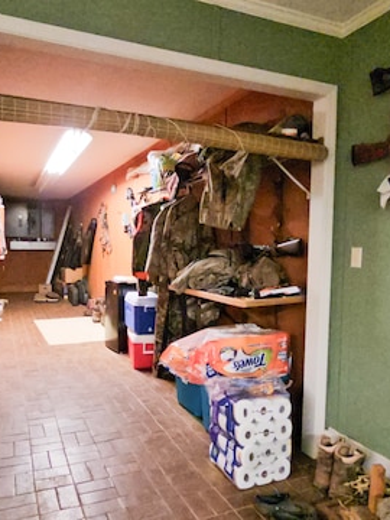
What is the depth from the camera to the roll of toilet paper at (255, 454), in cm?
204.3
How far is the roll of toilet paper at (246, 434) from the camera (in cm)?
202.4
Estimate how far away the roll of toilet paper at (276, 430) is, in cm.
209.2
